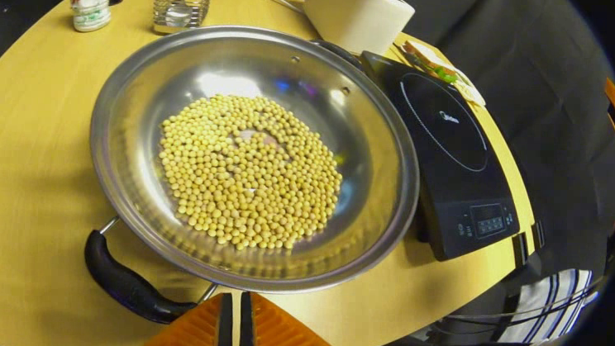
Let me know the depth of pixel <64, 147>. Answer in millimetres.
I'd say 170 millimetres.

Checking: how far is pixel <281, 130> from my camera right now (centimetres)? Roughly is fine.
The depth is 26 centimetres.

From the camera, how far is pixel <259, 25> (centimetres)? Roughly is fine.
Close to 42 centimetres.

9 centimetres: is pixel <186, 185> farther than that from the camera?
yes

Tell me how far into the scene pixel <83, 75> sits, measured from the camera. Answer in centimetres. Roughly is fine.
I'd say 22 centimetres.

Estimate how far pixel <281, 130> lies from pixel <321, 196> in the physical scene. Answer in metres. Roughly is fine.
I get 0.08 metres.

